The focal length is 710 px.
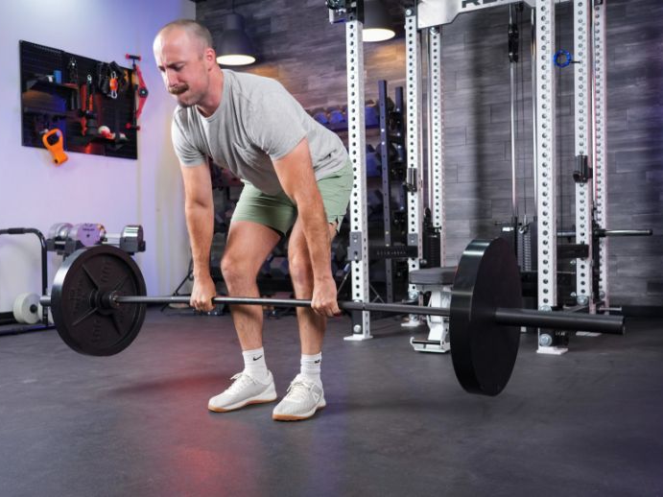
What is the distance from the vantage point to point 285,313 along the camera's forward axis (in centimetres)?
543

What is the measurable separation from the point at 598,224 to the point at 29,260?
4037mm

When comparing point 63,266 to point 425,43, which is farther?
point 425,43

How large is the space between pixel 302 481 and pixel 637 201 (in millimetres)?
3962

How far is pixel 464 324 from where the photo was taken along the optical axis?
1.53 meters

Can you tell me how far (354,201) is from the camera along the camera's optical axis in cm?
396

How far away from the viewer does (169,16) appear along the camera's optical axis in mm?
6536

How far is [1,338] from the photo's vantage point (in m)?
4.33

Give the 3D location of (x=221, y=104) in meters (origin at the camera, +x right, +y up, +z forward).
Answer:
(-0.32, 0.42, 2.05)

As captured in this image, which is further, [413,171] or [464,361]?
[413,171]

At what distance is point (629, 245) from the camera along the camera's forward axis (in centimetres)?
491

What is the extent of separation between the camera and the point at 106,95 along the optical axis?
577cm

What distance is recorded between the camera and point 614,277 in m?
4.97

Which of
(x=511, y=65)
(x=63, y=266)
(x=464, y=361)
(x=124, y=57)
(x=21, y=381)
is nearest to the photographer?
(x=464, y=361)

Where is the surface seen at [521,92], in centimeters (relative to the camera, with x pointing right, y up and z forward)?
(138, 113, 519)

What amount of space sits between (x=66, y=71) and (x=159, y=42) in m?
4.00

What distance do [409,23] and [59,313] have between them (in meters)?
3.24

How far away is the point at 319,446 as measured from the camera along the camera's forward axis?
1940mm

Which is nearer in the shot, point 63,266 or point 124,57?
point 63,266

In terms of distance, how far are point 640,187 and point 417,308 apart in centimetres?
357

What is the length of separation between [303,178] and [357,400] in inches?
36.1

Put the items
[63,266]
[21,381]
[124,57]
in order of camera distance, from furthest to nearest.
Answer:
[124,57], [21,381], [63,266]

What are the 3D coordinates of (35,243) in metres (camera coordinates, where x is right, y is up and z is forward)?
(-2.25, 0.04, 5.31)
